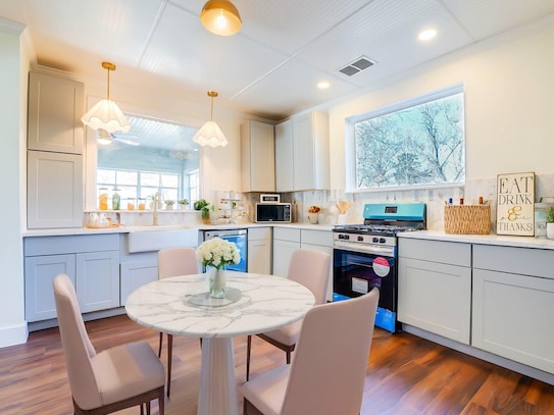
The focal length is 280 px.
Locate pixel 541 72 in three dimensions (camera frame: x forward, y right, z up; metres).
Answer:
(2.20, 2.02, 1.03)

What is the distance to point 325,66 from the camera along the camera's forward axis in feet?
9.53

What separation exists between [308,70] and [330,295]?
2416 mm

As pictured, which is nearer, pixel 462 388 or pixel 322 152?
pixel 462 388

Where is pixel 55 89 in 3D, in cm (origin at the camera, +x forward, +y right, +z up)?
(275, -218, 116)

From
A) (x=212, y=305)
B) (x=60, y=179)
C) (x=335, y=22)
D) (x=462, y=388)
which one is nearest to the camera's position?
(x=212, y=305)

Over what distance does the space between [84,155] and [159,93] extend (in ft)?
3.87

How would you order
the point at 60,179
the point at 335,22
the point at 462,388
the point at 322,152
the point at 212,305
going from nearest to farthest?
the point at 212,305 → the point at 462,388 → the point at 335,22 → the point at 60,179 → the point at 322,152

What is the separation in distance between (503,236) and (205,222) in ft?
10.7

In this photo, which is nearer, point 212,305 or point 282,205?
point 212,305

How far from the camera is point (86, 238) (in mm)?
2699

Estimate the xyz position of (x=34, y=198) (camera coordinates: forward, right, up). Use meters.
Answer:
(2.64, -2.29, 0.09)

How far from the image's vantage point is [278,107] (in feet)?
13.5

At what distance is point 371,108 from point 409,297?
2.12 meters

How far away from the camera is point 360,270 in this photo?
2806 millimetres

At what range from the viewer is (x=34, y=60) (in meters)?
2.72

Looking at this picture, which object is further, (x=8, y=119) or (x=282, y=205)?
(x=282, y=205)

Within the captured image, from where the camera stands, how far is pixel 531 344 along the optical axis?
1.86m

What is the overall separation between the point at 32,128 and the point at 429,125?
393cm

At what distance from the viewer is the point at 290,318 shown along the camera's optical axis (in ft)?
3.61

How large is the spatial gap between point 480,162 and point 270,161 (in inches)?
105

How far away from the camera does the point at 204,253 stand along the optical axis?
1303 millimetres

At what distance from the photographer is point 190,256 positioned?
2.14 metres
